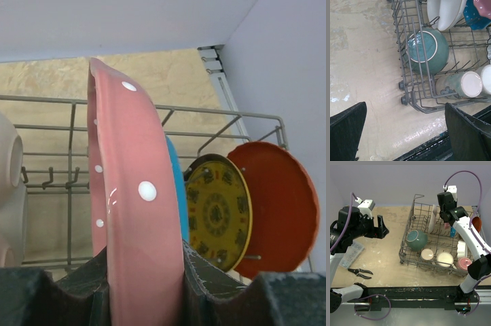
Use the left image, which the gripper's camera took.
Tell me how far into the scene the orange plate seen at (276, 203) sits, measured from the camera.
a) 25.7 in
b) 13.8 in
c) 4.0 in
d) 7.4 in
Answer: b
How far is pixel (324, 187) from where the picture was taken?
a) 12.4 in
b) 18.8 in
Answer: b
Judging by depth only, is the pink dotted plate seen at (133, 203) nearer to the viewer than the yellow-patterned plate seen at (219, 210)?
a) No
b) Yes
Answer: b
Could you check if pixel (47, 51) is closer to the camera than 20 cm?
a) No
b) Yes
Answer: a
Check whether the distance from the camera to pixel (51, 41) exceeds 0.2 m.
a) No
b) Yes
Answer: b
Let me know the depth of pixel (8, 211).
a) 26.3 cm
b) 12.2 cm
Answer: a
